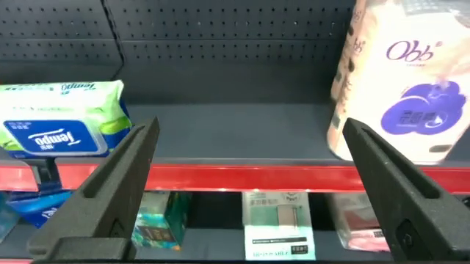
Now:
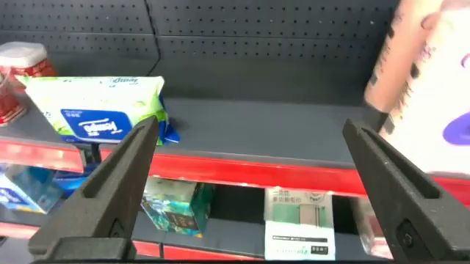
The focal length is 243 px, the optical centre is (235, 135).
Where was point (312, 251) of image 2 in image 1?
[292, 252]
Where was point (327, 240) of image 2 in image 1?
[306, 239]
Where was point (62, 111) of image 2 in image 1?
[6, 123]
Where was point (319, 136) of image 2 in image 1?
[290, 135]
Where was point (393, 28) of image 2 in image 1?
[352, 25]
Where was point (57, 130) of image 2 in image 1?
[2, 145]
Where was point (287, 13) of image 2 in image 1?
[251, 15]
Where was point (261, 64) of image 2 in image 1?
[229, 66]
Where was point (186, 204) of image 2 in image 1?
[160, 215]
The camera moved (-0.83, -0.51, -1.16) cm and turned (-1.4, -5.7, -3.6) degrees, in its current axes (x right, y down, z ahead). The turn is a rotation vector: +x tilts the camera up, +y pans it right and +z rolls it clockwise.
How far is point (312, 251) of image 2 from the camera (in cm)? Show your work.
Same point in image 1: (292, 252)
Lens distortion: small
Without the rotation = (292, 252) rotated by (1.4, 5.7, 3.6) degrees = (310, 252)
Parallax in x = 310 - 312 = -2 px, too small to triangulate
Depth ~ 58.4 cm
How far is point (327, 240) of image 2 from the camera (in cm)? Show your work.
Same point in image 1: (306, 239)
Lens distortion: small
Without the rotation = (306, 239) rotated by (1.4, 5.7, 3.6) degrees = (325, 240)
Parallax in x = 325 - 327 = -2 px, too small to triangulate
Depth ~ 59.0 cm
